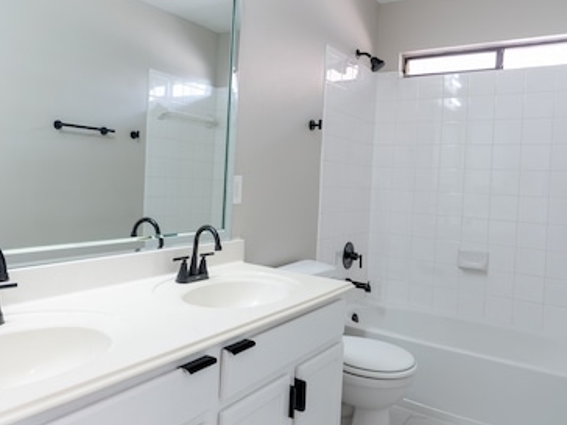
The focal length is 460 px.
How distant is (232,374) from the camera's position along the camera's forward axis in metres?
1.22

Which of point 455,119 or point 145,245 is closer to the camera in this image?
point 145,245

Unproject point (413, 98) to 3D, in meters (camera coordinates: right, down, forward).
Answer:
(0.87, -0.78, 3.15)

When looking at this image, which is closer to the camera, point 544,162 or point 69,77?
point 69,77

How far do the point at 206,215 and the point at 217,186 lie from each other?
137 mm

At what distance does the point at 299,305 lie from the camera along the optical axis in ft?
4.81

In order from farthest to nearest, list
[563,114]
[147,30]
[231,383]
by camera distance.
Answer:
[563,114], [147,30], [231,383]

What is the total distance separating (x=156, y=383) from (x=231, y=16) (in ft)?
5.02

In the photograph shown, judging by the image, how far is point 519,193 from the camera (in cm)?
286

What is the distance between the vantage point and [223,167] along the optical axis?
198 cm

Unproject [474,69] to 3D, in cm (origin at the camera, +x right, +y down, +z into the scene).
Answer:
(123, -94, 303)

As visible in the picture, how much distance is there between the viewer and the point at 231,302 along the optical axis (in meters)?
1.74

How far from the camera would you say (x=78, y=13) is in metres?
1.41

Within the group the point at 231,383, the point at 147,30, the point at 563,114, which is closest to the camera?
the point at 231,383

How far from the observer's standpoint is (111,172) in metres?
1.57

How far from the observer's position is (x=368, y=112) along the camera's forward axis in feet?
10.4

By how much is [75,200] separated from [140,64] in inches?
22.3

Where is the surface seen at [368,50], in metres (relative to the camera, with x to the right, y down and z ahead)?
(0.57, -1.11, 3.12)

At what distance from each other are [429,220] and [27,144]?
2510 mm

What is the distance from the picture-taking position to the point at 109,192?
1.57 m

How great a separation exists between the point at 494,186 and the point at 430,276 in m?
0.70

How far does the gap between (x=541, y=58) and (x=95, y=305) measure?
9.48 feet

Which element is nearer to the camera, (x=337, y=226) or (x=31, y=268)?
(x=31, y=268)
